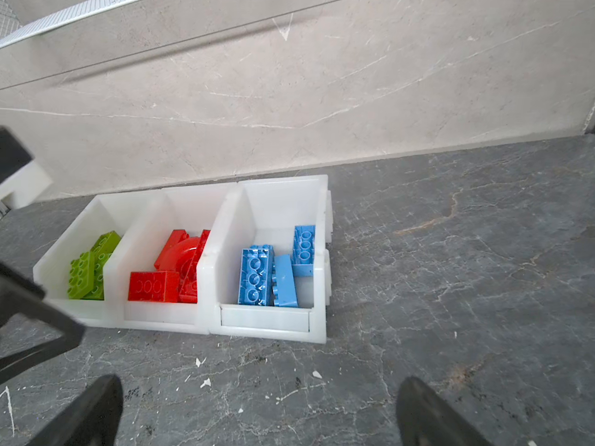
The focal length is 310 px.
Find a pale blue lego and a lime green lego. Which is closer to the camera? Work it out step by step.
Pale blue lego: pixel (256, 292), depth ≈ 34.5 cm
Lime green lego: pixel (81, 286), depth ≈ 39.1 cm
Depths: 34.5 < 39.1
Closer to the camera: pale blue lego
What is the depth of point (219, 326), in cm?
31.5
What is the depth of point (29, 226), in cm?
64.4
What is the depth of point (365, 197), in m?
0.457
